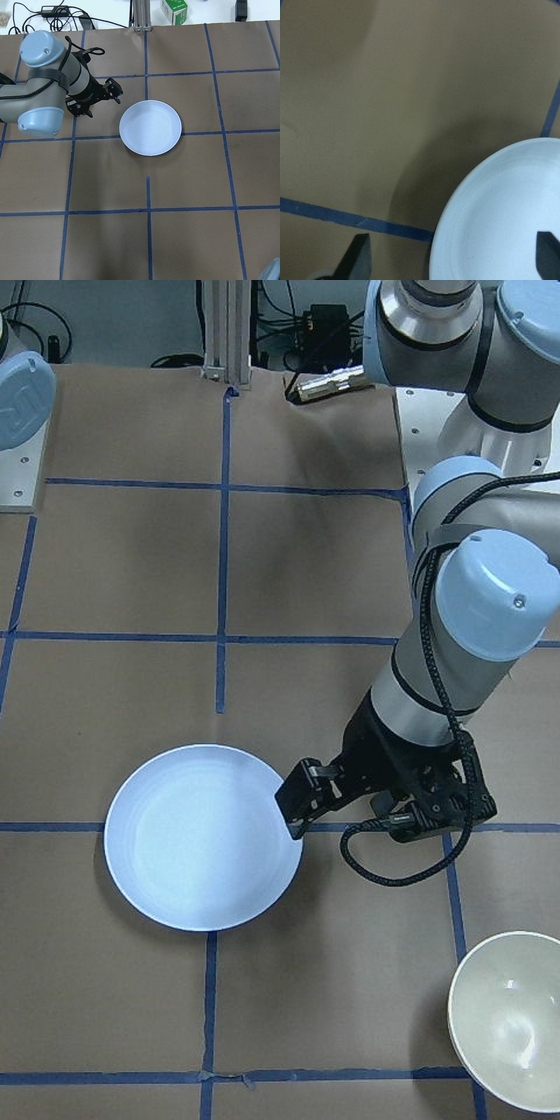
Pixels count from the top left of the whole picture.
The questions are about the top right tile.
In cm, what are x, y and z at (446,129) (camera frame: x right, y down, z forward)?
(2.6, -1.0, 26.0)

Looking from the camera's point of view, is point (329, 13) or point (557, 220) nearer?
point (329, 13)

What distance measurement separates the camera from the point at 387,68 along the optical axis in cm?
24.3

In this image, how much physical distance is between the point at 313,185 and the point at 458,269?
0.154 meters

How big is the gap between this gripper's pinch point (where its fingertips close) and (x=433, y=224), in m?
0.107

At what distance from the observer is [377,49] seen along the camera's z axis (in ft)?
0.787

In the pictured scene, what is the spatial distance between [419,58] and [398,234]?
0.167 meters

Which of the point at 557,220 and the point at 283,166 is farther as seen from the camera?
the point at 557,220

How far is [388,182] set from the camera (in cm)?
25.1

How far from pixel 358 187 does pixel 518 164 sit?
0.506 feet

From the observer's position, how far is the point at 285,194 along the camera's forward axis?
233 mm

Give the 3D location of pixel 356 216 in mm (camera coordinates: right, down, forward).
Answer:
(-58, 70, 248)

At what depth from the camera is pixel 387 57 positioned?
0.242 metres

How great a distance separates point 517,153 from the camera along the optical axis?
255 millimetres

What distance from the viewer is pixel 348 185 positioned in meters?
0.244

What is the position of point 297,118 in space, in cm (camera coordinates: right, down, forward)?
(-10.3, -1.8, 23.0)

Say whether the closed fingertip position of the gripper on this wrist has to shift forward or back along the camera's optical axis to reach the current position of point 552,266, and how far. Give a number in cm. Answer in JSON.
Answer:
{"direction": "back", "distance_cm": 3.7}

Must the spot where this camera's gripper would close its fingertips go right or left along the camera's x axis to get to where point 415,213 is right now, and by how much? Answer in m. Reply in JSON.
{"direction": "left", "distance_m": 0.023}

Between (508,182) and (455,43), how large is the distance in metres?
0.145

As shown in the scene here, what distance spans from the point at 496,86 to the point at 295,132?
0.190 metres

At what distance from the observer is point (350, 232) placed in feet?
0.814

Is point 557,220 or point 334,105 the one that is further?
point 557,220

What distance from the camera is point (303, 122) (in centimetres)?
23.2

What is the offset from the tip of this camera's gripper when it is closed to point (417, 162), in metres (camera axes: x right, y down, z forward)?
(-0.021, -0.037, 0.096)

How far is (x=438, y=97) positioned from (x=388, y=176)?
0.290 feet
